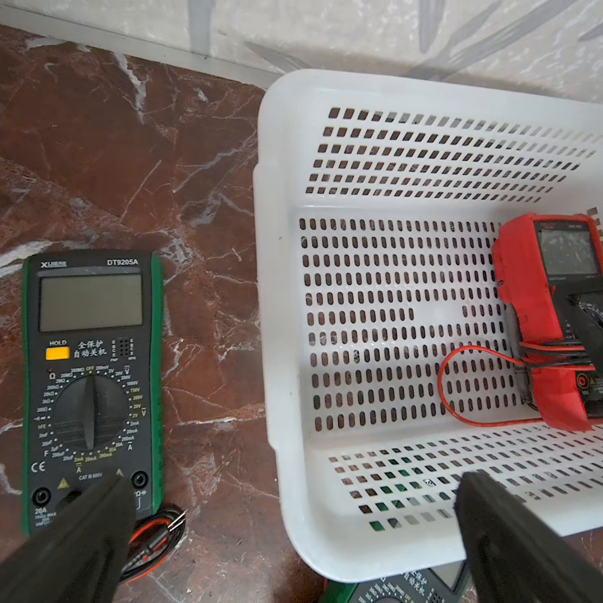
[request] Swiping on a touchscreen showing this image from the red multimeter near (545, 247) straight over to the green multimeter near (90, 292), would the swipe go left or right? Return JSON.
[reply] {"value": "left"}
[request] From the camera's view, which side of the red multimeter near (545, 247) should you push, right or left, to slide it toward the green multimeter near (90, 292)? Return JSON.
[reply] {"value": "right"}
